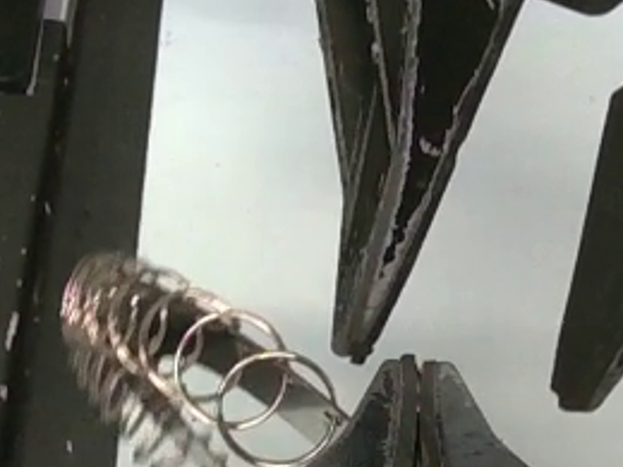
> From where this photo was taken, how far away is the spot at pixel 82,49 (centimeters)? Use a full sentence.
The depth of the spot at pixel 82,49 is 44.5 cm.
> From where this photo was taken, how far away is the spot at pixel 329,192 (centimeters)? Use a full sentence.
The depth of the spot at pixel 329,192 is 42.4 cm.
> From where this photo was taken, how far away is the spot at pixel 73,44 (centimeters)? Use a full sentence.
The depth of the spot at pixel 73,44 is 44.6 cm.
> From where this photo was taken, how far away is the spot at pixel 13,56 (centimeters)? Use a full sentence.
The depth of the spot at pixel 13,56 is 42.1 cm.
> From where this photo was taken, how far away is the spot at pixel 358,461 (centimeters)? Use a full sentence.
The depth of the spot at pixel 358,461 is 10.0 cm.
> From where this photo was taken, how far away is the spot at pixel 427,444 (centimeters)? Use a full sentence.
The depth of the spot at pixel 427,444 is 10.5 cm.
